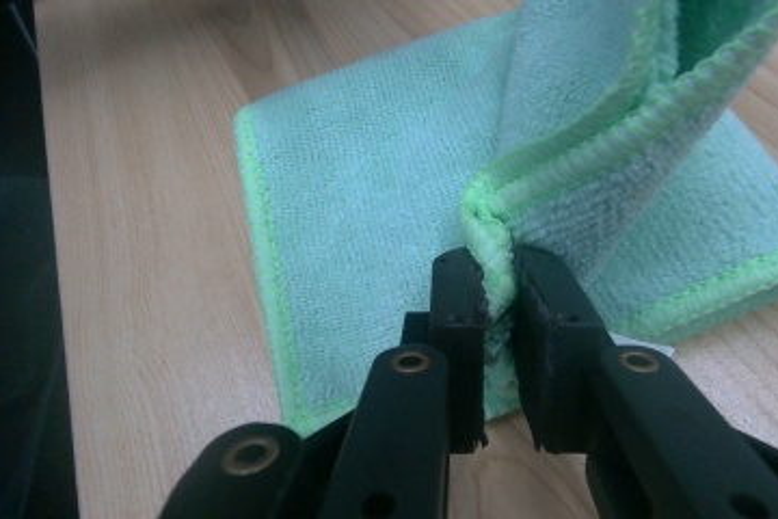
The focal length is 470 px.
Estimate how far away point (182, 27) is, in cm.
22.1
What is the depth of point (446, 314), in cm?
7.5
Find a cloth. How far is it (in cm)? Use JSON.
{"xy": [508, 135], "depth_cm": 11.1}
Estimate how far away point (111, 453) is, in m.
0.126
